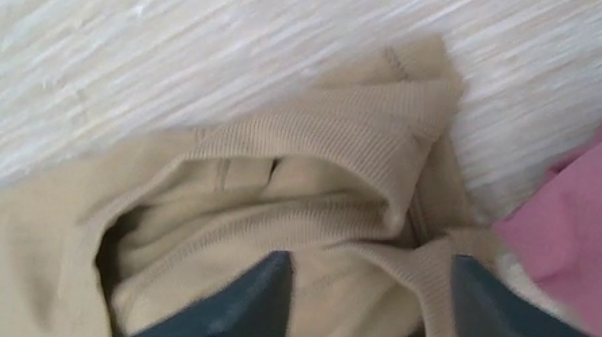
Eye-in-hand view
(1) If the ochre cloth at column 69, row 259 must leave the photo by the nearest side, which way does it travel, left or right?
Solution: left
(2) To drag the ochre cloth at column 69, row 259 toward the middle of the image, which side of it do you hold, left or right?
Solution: right
